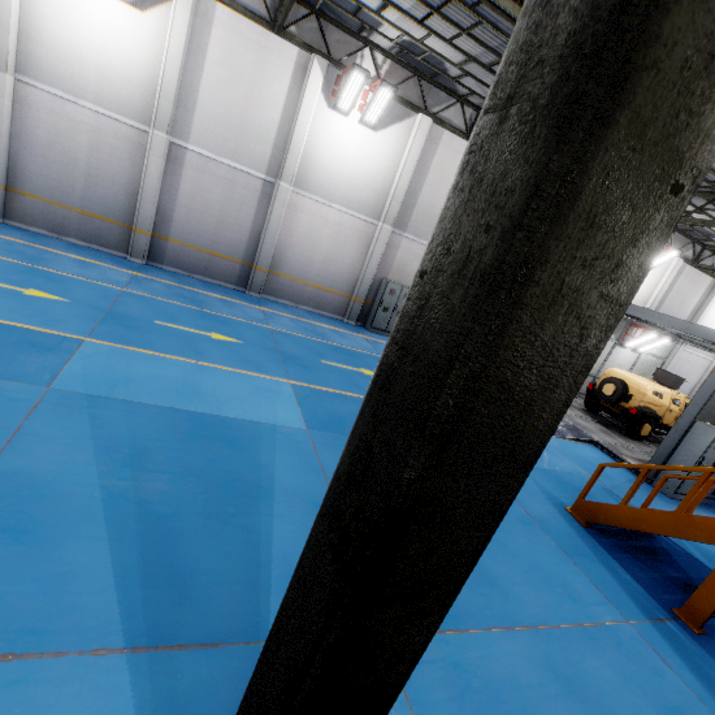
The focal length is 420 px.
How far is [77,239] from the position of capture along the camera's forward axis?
13.7 metres

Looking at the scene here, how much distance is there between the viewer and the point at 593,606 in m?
5.77

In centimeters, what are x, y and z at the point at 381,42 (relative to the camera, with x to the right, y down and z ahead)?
(77, -1012, 1398)

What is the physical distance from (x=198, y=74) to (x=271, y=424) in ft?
38.8

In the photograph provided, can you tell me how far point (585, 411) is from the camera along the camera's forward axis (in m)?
17.1

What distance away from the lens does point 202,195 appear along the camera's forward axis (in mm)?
14311

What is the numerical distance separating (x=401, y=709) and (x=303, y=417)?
509cm

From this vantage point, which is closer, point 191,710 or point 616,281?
point 616,281

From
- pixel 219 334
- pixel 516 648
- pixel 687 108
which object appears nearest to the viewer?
pixel 687 108

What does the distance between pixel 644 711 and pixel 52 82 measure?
60.0ft

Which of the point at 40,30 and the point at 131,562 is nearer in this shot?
the point at 131,562

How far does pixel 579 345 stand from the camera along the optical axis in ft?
3.58

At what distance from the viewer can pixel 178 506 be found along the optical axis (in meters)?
4.77

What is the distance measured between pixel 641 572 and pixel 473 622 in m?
4.39

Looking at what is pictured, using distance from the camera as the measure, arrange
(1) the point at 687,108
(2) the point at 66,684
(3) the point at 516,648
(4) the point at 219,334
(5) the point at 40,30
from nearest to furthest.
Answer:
(1) the point at 687,108 < (2) the point at 66,684 < (3) the point at 516,648 < (4) the point at 219,334 < (5) the point at 40,30

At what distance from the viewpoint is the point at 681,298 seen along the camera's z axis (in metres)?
23.1

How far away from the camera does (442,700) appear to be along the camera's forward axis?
146 inches

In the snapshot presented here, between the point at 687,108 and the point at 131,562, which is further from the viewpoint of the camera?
the point at 131,562

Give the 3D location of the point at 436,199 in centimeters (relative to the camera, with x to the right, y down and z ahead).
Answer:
(310, -619, 1681)

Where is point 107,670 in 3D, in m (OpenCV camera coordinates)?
(-1.88, 2.36, 3.00)

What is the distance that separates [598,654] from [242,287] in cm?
1453

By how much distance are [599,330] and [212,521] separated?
15.6 ft

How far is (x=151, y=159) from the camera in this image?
524 inches
